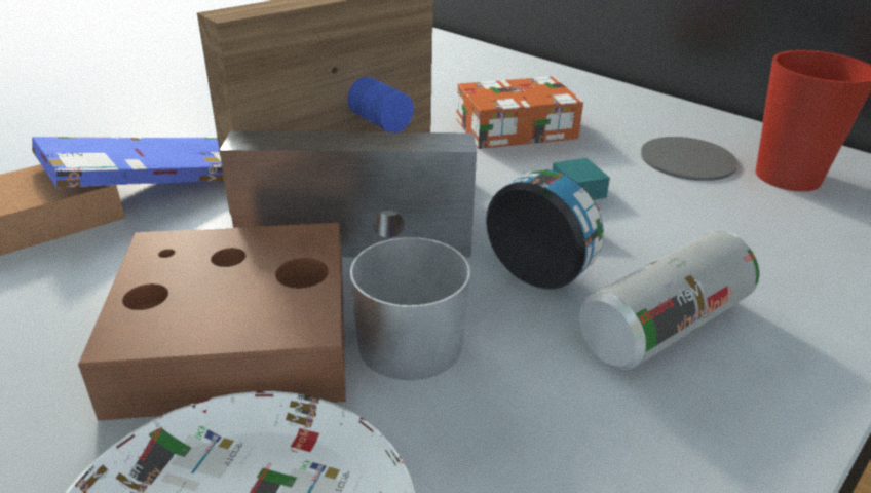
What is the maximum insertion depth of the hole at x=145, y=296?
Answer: 1.5 centimetres.
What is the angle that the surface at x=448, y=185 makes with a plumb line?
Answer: 0 degrees.
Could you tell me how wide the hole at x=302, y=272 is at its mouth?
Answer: 3.5 centimetres.
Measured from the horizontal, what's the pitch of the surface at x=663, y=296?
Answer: 29 degrees.
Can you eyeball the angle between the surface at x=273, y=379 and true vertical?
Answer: 0 degrees.
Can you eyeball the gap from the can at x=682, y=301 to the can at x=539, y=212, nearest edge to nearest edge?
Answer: 2.7 centimetres.
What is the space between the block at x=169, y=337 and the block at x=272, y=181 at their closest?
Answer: 2.1 centimetres.
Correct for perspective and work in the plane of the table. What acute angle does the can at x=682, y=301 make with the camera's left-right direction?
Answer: 37 degrees.
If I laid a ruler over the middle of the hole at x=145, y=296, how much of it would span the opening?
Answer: 2.8 centimetres.
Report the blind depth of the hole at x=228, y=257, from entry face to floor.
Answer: 1.2 centimetres.
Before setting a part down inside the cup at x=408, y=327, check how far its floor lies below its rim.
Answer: 5.8 centimetres.
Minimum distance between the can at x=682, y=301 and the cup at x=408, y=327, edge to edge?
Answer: 7.5 centimetres.
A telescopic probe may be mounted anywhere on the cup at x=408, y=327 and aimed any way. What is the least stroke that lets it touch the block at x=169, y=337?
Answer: 0.7 centimetres.
